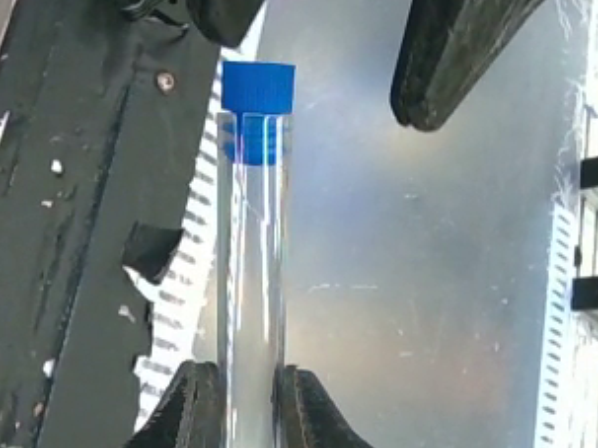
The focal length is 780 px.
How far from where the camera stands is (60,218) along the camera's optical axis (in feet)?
1.09

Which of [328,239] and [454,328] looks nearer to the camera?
[328,239]

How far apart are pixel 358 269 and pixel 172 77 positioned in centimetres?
16.2

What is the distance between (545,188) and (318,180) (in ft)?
0.91

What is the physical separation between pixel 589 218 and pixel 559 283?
0.297 ft

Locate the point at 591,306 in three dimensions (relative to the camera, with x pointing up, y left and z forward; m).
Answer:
(-0.069, -0.242, 0.649)

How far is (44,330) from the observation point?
1.043 feet

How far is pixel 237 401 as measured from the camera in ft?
0.47

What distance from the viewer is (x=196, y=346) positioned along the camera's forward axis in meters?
0.37

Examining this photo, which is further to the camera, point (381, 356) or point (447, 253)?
point (447, 253)

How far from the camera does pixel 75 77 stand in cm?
34.8

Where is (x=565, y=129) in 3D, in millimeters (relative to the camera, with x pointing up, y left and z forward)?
(82, -233, 695)

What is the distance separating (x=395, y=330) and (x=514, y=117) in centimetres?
23.8

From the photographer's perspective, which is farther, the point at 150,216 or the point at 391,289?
the point at 391,289

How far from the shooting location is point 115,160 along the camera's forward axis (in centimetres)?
35.4

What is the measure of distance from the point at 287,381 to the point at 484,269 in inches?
18.26

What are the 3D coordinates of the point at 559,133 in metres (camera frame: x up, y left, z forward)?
(0.078, -0.224, 0.684)

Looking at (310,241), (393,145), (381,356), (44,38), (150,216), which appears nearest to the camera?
(44,38)

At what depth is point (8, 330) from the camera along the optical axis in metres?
0.31

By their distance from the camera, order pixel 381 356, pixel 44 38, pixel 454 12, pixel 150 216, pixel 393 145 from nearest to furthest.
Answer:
pixel 454 12 < pixel 44 38 < pixel 150 216 < pixel 381 356 < pixel 393 145

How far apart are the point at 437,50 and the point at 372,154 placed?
1.241ft

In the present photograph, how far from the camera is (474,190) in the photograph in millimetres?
573

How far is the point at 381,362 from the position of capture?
18.48 inches
